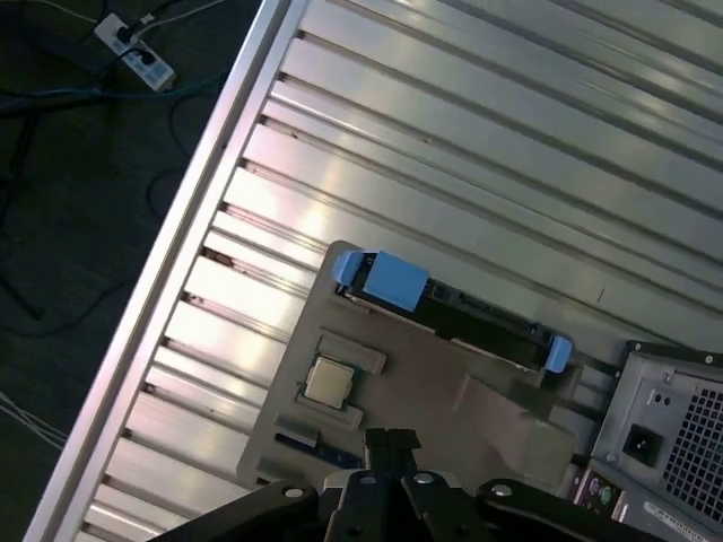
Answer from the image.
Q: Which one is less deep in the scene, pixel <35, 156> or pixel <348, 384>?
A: pixel <348, 384>
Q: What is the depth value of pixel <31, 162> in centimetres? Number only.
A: 118.9
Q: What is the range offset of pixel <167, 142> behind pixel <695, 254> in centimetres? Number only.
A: 83.0
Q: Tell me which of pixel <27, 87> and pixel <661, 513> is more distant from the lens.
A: pixel <27, 87>
